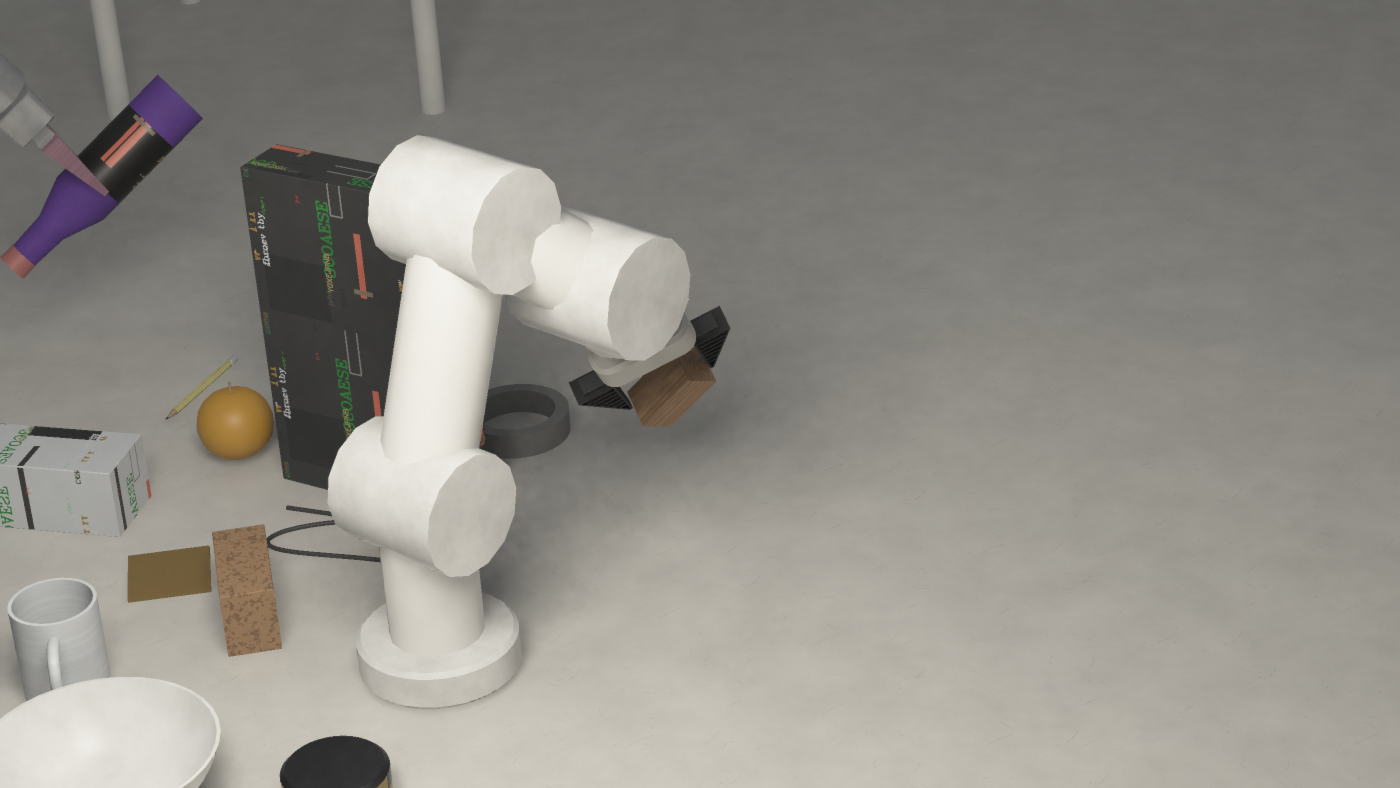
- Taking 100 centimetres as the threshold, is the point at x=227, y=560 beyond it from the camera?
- yes
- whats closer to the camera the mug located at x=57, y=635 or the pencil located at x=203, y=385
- the mug
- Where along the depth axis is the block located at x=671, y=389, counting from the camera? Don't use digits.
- two hundred fifty-two centimetres
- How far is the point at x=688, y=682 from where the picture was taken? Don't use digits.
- two hundred thirty-five centimetres
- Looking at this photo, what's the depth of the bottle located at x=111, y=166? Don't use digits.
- two hundred seventy-five centimetres
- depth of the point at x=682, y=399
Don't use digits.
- two hundred fifty-three centimetres
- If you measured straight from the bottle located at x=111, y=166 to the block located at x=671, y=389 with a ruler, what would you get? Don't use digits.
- sixty-two centimetres
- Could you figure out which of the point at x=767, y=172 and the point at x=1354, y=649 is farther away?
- the point at x=767, y=172
